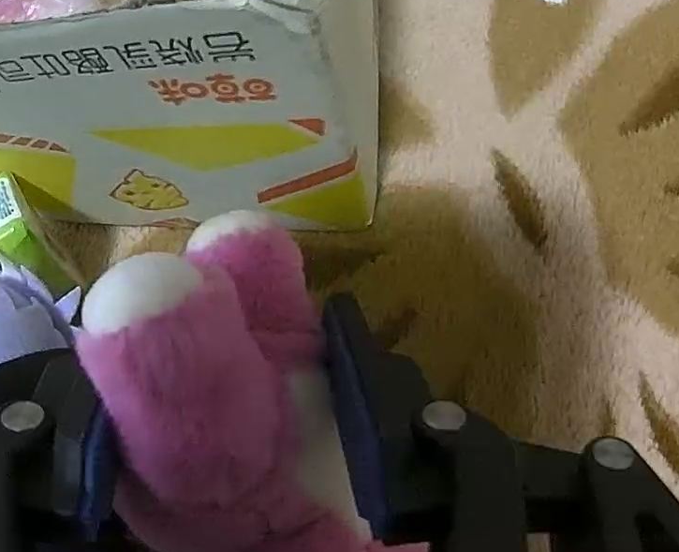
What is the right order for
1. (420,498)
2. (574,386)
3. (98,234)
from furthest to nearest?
1. (98,234)
2. (574,386)
3. (420,498)

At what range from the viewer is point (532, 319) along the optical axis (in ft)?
0.54

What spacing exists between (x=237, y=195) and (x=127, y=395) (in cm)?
8.7

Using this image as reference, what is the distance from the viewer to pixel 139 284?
8.8 centimetres

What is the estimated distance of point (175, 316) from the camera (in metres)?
0.09

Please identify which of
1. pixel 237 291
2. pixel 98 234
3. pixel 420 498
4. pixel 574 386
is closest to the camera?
pixel 420 498

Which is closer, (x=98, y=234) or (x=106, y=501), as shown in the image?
(x=106, y=501)

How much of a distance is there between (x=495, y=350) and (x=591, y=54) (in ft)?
0.37

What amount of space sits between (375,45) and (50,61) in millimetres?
111

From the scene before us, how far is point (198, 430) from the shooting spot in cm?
8.6

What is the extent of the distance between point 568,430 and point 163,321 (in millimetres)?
122

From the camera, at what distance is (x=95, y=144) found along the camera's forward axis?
0.13 m

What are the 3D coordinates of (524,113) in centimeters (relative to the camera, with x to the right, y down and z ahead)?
(6.5, -5.2, 18.6)

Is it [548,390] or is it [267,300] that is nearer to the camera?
[267,300]

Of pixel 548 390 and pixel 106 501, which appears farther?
pixel 548 390

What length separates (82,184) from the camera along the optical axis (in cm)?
15.7

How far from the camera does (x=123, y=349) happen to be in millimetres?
83

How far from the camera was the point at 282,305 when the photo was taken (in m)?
0.11

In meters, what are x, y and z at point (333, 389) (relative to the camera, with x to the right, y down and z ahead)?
(-0.001, 0.020, 0.103)

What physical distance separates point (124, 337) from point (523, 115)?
0.505 ft

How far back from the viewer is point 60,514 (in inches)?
2.56

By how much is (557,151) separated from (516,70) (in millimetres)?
35

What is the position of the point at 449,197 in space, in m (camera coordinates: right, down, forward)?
(0.035, -0.024, 0.181)
